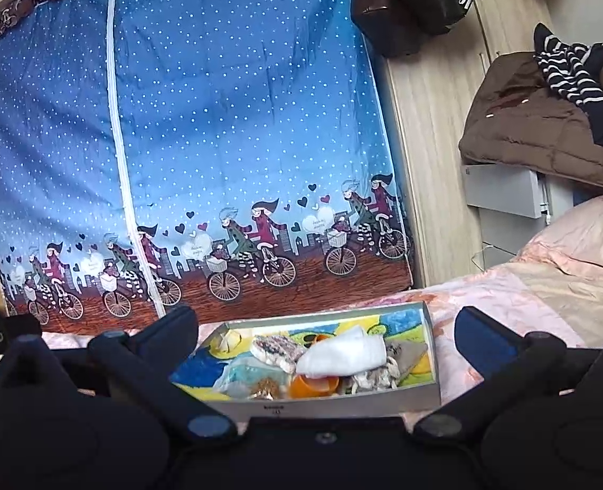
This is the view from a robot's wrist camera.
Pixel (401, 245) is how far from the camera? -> It's 1.30 m away.
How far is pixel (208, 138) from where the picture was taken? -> I'd say 1.19 m.
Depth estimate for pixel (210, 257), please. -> Approximately 1.24 m.
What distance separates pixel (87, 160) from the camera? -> The depth is 1.18 m.
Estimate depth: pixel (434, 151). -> I'd estimate 1.25 m.
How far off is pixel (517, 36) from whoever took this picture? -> Pixel (517, 36) sits about 1.15 m away.
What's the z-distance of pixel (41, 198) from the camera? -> It's 1.21 m away.
